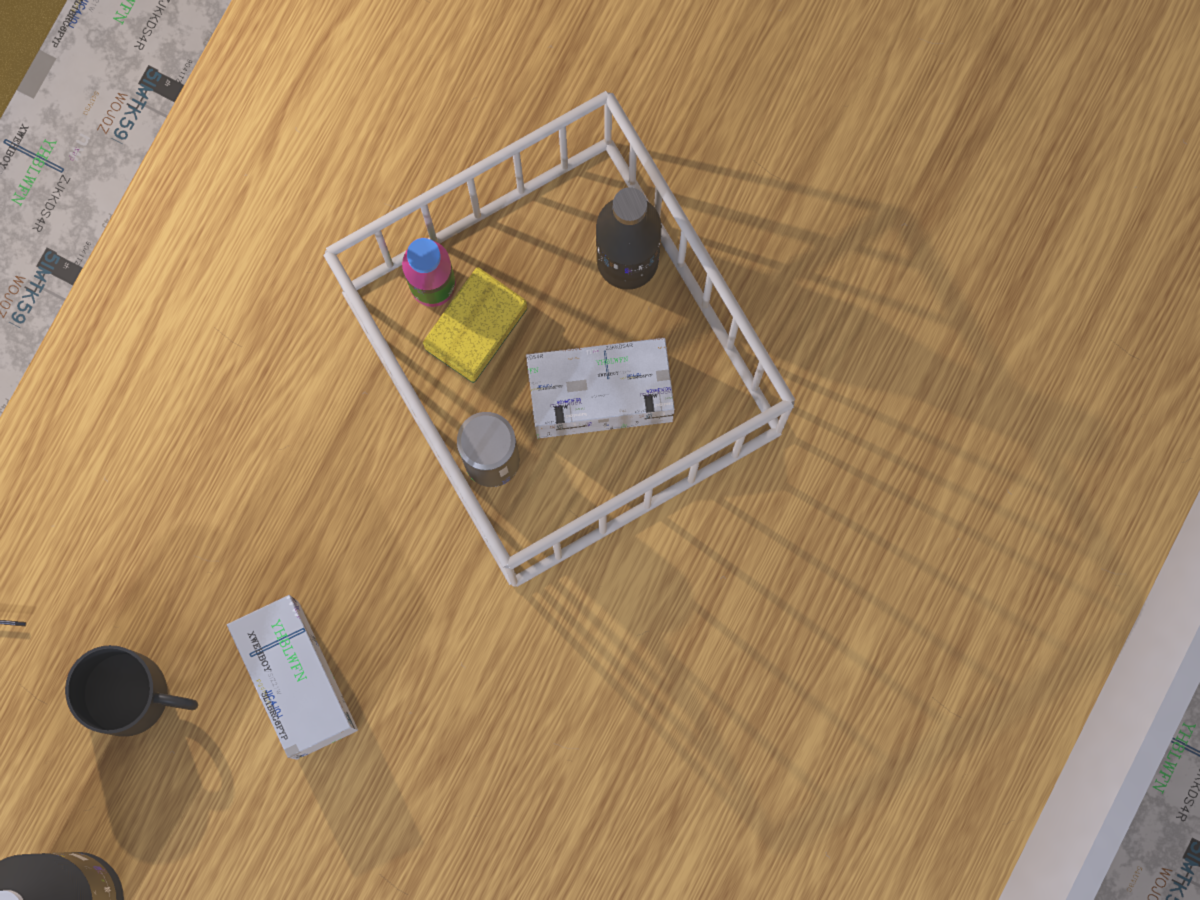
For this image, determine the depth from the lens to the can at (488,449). 2.44 m
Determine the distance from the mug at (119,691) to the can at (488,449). 0.43 m
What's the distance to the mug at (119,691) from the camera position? 2.54 m
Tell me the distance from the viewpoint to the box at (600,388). 2.50 m
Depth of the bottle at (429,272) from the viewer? 2.48 m
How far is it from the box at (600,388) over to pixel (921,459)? 0.32 m
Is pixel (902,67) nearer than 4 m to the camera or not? yep
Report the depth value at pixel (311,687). 2.47 m
